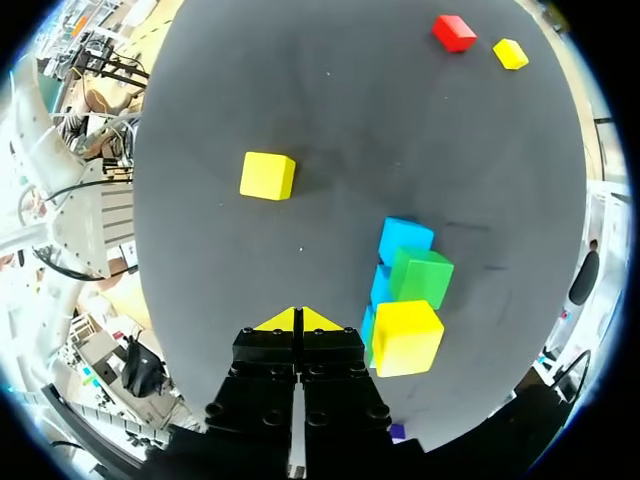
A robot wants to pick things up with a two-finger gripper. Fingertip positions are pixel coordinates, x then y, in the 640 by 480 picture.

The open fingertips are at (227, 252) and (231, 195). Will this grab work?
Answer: No

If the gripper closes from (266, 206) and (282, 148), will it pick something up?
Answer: Yes

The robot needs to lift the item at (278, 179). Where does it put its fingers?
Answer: [[240, 168], [309, 188]]

